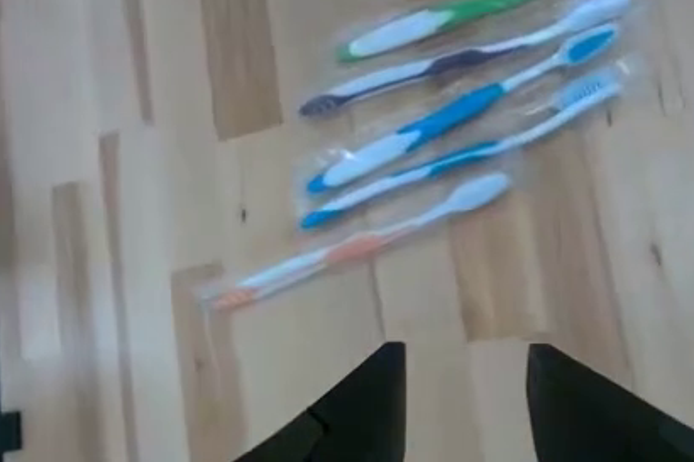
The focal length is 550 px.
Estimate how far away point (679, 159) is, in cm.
27.6
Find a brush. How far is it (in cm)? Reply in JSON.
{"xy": [589, 43], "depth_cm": 27.8}
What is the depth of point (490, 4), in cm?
30.2
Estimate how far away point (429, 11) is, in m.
0.31
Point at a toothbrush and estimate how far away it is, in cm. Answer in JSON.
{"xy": [224, 295], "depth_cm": 33.2}
